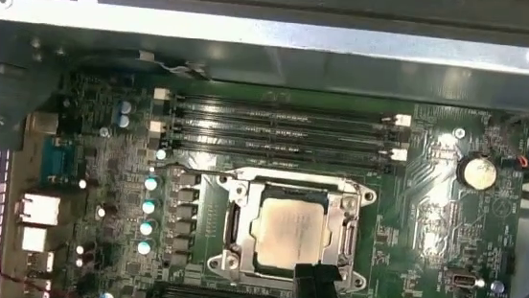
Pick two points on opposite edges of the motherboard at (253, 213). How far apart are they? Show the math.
True size ≈ 28.9 cm
Edges: (77, 217), (517, 208)
Size in pixels = √((517 − 77)² + (217 − 208)²) = 440 px
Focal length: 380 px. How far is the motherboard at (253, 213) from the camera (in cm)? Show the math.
Depth = focal length × true size ÷ size in pixels = 380 × 28.9 ÷ 440 = 25.0 cm
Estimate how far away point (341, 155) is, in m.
0.245
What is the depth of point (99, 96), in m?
0.254
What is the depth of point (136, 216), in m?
0.252
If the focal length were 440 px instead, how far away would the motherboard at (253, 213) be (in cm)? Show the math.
Depth = focal length × true size ÷ size in pixels = 440 × 28.9 ÷ 440 = 28.9 cm
